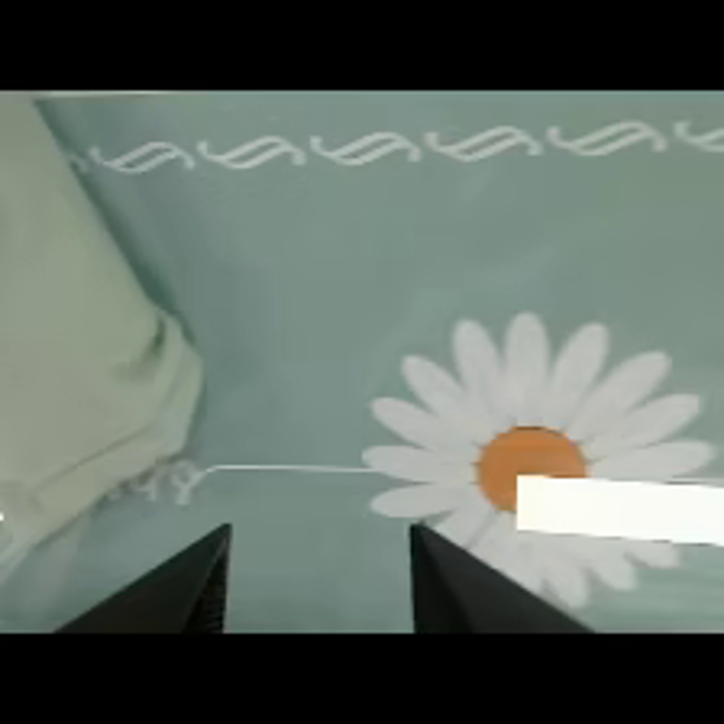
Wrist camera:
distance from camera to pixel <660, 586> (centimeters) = 27.7
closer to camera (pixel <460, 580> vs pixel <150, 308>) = pixel <460, 580>
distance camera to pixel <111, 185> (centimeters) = 24.3
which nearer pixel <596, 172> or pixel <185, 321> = pixel <596, 172>
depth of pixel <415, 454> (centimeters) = 26.8
